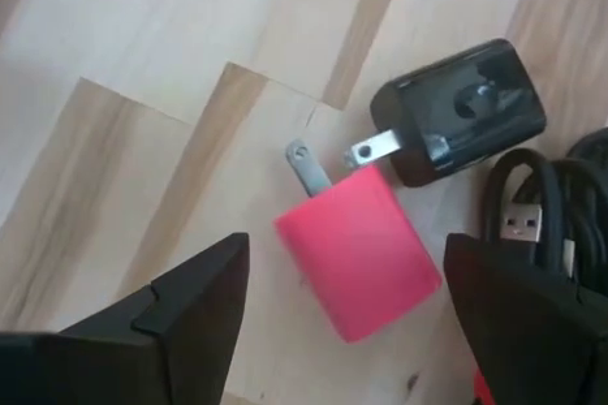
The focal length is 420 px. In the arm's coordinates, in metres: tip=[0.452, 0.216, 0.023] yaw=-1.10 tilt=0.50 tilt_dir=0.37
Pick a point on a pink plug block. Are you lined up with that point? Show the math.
Pink plug block: pixel (352, 240)
Where the gripper would land: (346, 247)
Offset right in the image ≈ 0.001 m
Offset up in the image ≈ 0.002 m
Image right, in the arm's axes = (cos(yaw), sin(yaw)) = (cos(-1.10), sin(-1.10)) = (0.454, -0.891)
Image up, in the arm's axes = (-sin(yaw), cos(yaw)) = (0.891, 0.454)
Move = offset right × image right + offset up × image up = 0.001 × (0.454, -0.891) + 0.002 × (0.891, 0.454) = (0.002, 0.000) m
Target = tip + move = (0.452, 0.216) + (0.002, 0.000) = (0.454, 0.216) m
Distance to move = √(0.002² + 0.000²) = 0.002 m
Lined up (within 0.02 m)? 0.002 < 0.02, so yes
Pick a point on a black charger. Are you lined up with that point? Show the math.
Black charger: pixel (458, 110)
Where the gripper would land: (346, 247)
Offset right in the image ≈ 0.032 m
Offset up in the image ≈ 0.038 m
Image right, in the arm's axes = (cos(yaw), sin(yaw)) = (cos(-1.10), sin(-1.10)) = (0.454, -0.891)
Image up, in the arm's axes = (-sin(yaw), cos(yaw)) = (0.891, 0.454)
Move = offset right × image right + offset up × image up = 0.032 × (0.454, -0.891) + 0.038 × (0.891, 0.454) = (0.048, -0.011) m
Target = tip + move = (0.452, 0.216) + (0.048, -0.011) = (0.500, 0.205) m
Distance to move = √(0.048² + (-0.011)²) = 0.049 m
Lined up (within 0.02 m)? 0.049 ≥ 0.02, so no
